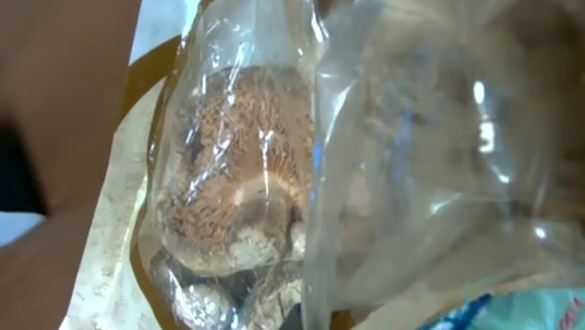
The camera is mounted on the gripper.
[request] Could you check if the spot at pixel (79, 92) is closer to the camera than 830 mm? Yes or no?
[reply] Yes
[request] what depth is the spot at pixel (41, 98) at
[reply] ~447 mm
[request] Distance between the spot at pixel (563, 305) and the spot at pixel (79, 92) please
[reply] ~403 mm
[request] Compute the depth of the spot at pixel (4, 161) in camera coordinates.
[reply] ~442 mm
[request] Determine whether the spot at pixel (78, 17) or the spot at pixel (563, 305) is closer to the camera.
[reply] The spot at pixel (563, 305)
